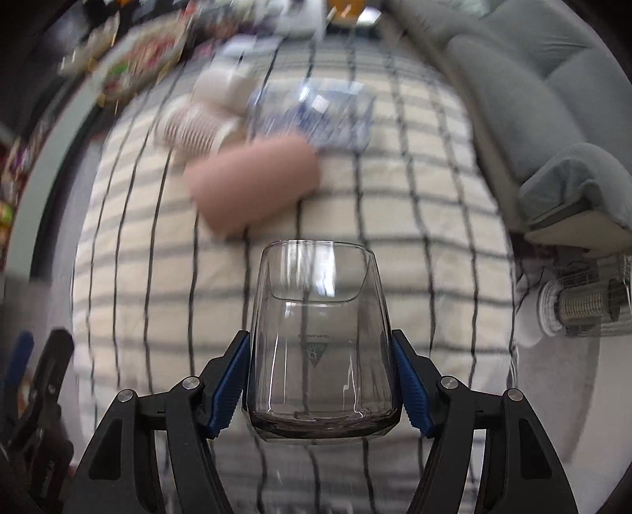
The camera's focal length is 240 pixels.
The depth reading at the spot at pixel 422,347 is 20.2 centimeters.
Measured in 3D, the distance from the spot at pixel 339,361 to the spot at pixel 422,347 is 14.4 centimeters.
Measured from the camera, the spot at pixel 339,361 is 9.1 centimeters away.
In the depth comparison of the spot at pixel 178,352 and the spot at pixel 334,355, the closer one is the spot at pixel 334,355.
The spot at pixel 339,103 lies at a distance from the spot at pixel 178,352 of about 27.8 centimeters.
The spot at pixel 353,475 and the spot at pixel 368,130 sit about 34.1 centimeters from each other.
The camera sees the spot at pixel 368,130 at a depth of 19.9 centimeters.
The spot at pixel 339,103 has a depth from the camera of 17.6 centimeters.
